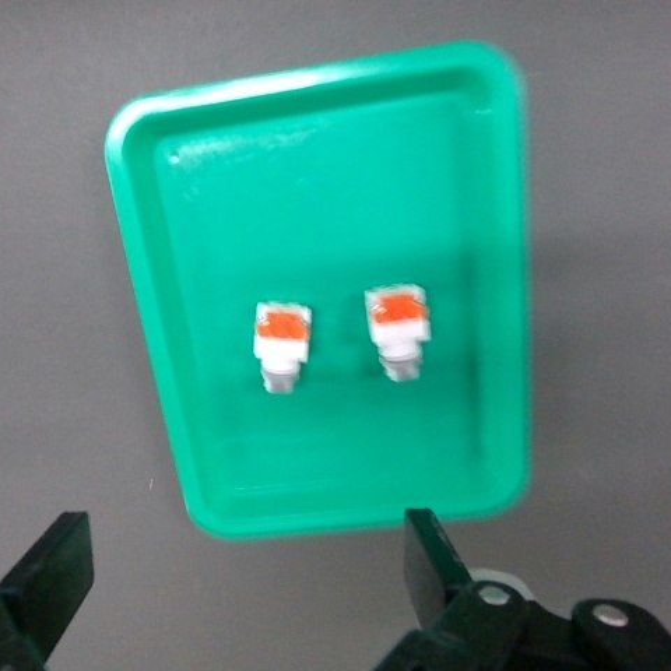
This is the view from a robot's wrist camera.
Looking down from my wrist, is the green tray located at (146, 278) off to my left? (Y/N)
Y
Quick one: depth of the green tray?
I'd estimate 37.4 cm.
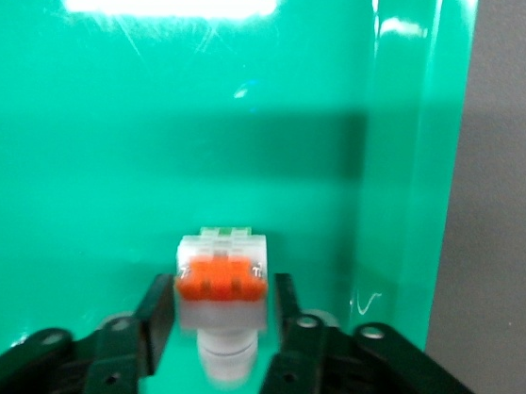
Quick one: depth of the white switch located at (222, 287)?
I'd estimate 14.4 cm.
